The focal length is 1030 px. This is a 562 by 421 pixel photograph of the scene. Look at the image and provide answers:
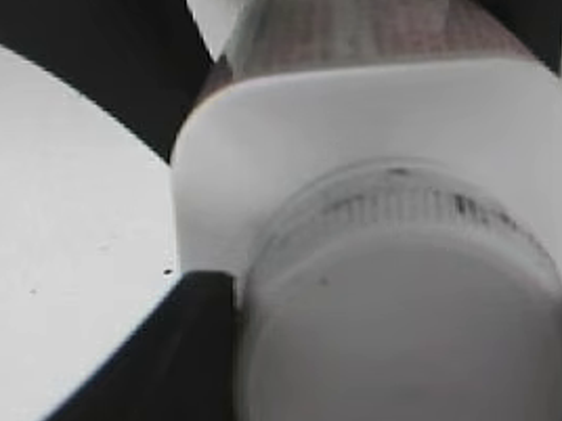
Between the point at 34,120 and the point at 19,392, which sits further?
the point at 19,392

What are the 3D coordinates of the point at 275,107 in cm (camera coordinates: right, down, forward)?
(-0.1, -1.3, 12.6)

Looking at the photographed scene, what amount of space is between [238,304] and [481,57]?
0.043 meters

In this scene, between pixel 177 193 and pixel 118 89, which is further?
pixel 118 89

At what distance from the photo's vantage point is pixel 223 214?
131 mm

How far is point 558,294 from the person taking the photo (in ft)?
0.361

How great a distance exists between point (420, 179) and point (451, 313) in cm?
1.7

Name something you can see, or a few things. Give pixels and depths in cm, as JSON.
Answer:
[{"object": "cap", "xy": [405, 390], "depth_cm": 11.1}]

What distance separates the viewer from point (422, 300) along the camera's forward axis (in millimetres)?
108

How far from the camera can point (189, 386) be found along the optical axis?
3.90 inches

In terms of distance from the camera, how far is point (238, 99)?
0.126 meters

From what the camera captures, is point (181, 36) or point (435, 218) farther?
point (181, 36)

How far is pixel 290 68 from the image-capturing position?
128mm

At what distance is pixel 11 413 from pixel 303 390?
162 millimetres

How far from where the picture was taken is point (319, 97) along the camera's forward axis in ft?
0.411

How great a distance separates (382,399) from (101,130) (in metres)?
0.131

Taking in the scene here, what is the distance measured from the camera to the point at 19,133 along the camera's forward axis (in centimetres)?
22.9

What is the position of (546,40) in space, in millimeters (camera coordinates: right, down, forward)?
(42, -27, 159)
